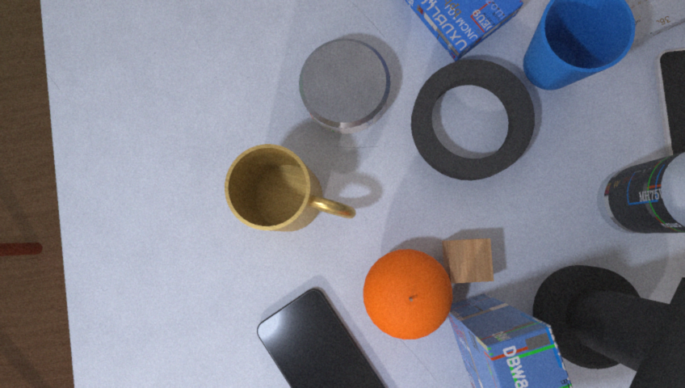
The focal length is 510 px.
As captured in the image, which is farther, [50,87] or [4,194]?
[4,194]

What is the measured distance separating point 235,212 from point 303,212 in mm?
53

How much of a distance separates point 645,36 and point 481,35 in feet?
0.492

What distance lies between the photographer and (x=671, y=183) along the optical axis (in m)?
0.359

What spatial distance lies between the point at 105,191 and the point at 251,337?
206 millimetres

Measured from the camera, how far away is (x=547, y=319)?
438 mm

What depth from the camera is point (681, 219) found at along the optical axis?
0.362 m

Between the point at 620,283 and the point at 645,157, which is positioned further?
the point at 645,157

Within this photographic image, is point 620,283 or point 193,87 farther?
point 193,87

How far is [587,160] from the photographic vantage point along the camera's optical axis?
481mm

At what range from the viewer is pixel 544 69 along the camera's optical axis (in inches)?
17.31

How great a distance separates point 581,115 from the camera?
0.485 metres

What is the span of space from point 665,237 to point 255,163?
1.255ft

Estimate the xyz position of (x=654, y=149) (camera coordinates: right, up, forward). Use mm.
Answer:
(295, 42, 478)

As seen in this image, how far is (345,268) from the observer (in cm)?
48.6

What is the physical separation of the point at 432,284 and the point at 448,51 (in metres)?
0.228

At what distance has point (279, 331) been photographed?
0.476 meters

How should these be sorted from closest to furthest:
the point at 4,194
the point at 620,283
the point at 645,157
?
1. the point at 620,283
2. the point at 645,157
3. the point at 4,194

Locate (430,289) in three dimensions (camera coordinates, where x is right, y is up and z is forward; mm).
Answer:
(71, -78, 412)

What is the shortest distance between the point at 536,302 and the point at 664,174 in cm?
15.6

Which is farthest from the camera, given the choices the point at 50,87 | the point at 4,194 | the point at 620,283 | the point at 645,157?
the point at 4,194

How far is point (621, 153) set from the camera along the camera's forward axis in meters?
0.480

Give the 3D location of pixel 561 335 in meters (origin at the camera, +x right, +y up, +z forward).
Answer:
(0.188, -0.121, 0.435)
